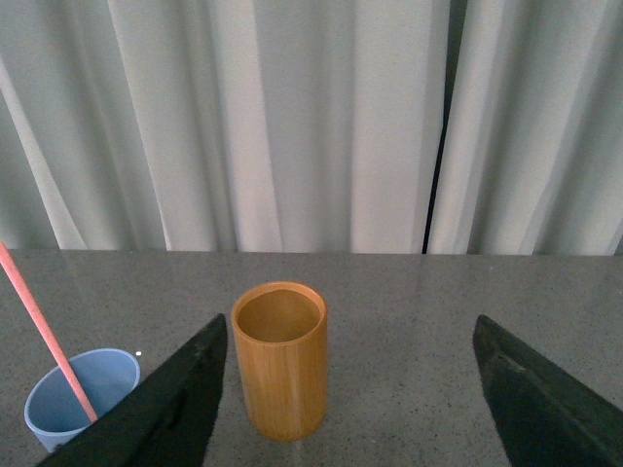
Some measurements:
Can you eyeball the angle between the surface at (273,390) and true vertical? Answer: 1 deg.
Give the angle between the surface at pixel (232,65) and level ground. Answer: 88 deg.
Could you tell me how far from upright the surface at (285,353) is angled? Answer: 1 deg.
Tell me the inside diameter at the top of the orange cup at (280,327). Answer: 7.2 cm.
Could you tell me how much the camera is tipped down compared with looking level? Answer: 29 deg.
